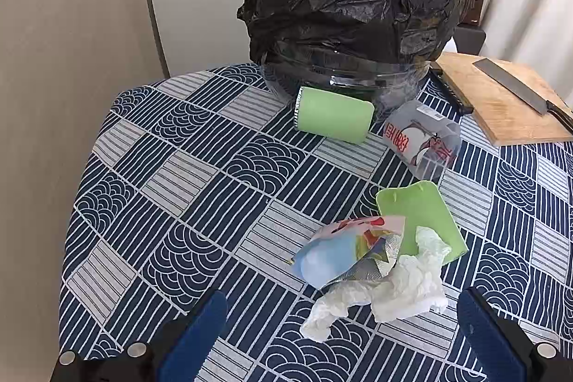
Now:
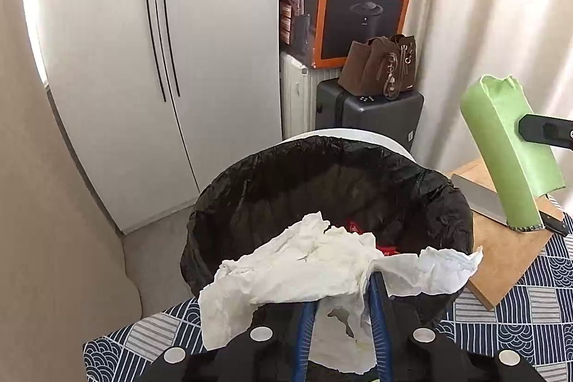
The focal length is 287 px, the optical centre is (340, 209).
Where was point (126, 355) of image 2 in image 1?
[155, 94]
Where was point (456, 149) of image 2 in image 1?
hidden
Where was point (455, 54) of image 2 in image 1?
[520, 3]
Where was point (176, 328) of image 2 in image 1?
[208, 78]
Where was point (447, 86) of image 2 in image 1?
[509, 29]
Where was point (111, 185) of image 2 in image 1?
[180, 50]
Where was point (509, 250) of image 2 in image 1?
[525, 117]
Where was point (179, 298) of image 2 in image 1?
hidden
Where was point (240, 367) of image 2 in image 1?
on the gripper
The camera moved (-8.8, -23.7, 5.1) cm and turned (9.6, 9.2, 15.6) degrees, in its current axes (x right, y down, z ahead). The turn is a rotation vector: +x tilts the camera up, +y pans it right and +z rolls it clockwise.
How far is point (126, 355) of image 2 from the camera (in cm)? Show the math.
Match in image 1: (155, 94)
Lens distortion: too large to triangulate
Depth by eye ≈ 27.7 cm
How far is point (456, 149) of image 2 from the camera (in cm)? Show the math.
Match in image 1: hidden, so can't triangulate
Depth by eye ≈ 112.4 cm
